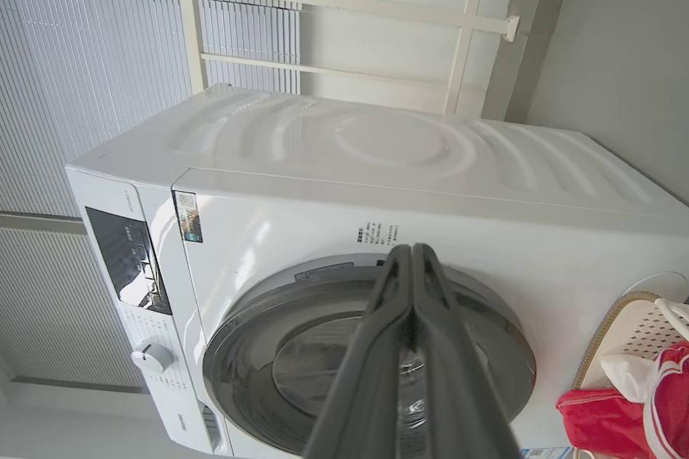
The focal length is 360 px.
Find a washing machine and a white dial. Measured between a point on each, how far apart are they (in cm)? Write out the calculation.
Washing machine: at (251, 200), depth: about 40.3 cm
White dial: at (150, 356), depth: about 52.8 cm
Gap across the image: about 30.2 cm
Depth gap = 52.8 - 40.3 = 12.5 cm
Total distance = sqrt(gap across the image^2 + depth gap^2) = sqrt(30.2^2 + 12.5^2) = 32.7 cm
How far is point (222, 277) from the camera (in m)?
0.46
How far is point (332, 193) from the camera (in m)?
0.43
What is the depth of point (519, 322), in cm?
49.4
